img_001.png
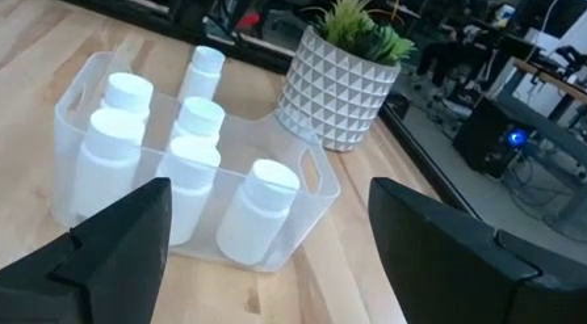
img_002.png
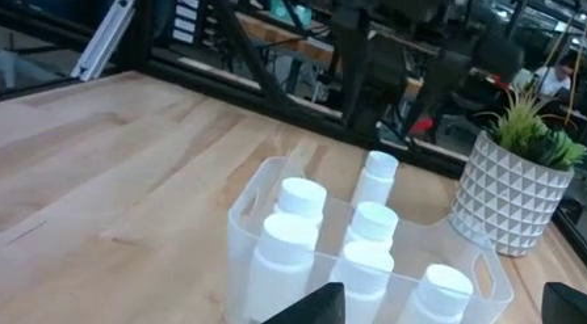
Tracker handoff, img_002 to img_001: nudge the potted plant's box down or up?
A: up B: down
A
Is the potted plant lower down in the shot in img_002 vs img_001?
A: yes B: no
A
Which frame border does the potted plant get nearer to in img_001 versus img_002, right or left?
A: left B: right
A
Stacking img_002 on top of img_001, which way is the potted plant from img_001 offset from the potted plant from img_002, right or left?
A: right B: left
B
